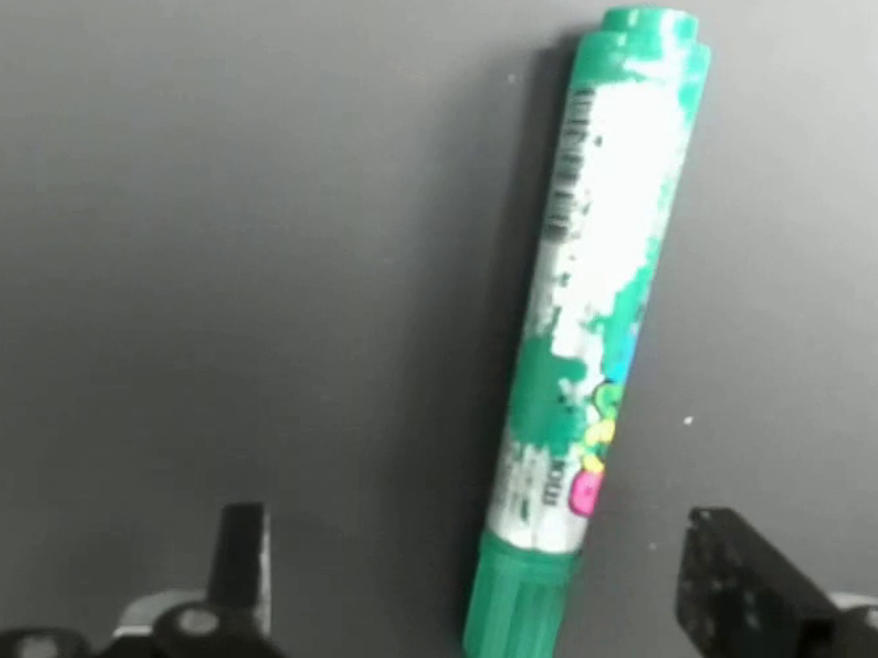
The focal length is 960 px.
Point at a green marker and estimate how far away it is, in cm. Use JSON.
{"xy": [642, 61], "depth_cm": 14.3}
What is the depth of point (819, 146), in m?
0.164
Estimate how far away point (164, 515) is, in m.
0.178
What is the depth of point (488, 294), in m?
0.169
